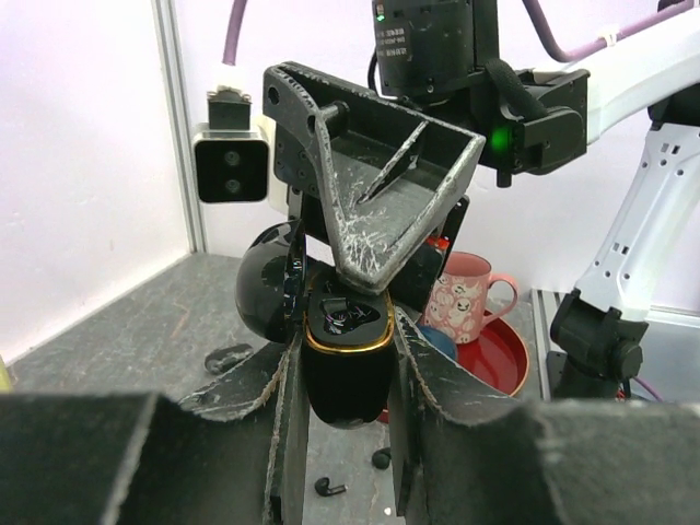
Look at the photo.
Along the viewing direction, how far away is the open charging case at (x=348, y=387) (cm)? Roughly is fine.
12 centimetres
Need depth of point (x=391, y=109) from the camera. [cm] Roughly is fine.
17 centimetres
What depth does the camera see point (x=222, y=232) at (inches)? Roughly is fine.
38 inches
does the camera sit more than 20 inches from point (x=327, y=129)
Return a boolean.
false
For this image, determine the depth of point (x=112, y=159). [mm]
746 millimetres
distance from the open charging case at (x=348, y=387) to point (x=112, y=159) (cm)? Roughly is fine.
79 centimetres
